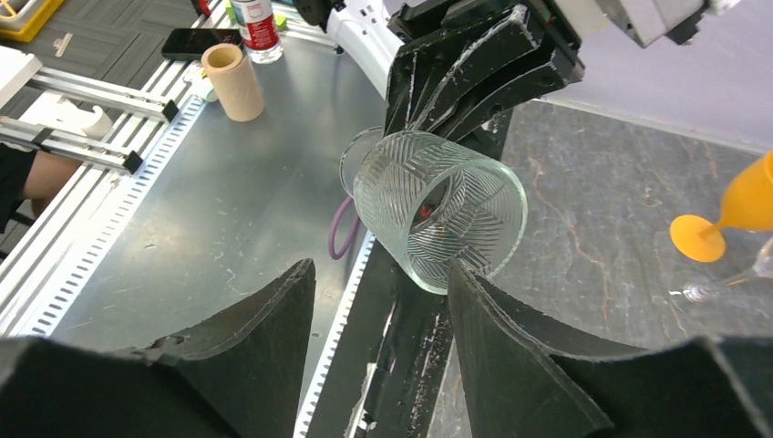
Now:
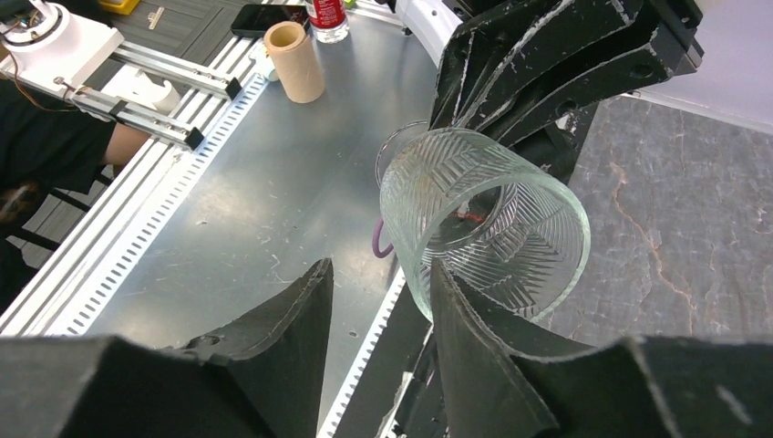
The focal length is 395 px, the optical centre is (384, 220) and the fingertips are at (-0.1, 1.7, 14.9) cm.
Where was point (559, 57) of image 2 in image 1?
[488, 72]
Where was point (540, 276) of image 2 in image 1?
[490, 242]
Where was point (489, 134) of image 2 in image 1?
[438, 134]
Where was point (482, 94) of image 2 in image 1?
[431, 102]
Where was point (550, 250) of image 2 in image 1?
[496, 221]
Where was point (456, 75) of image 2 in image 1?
[402, 87]
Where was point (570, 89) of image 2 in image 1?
[497, 96]
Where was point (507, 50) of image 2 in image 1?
[447, 67]
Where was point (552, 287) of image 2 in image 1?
[502, 248]
